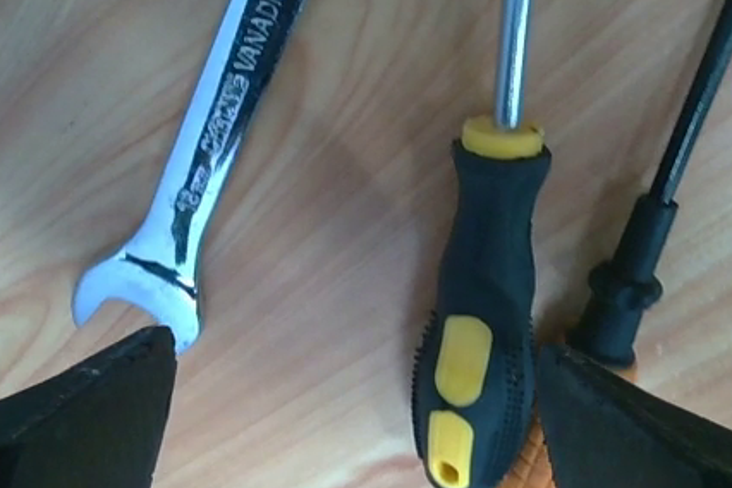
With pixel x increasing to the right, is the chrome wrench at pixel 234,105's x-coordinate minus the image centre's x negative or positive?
negative
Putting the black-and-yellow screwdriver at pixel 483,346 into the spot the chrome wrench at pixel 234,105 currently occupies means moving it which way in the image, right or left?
left
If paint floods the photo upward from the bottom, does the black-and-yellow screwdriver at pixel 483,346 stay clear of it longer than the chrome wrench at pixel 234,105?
no
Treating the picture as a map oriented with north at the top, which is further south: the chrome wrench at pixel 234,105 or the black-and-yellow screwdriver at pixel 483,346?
the black-and-yellow screwdriver
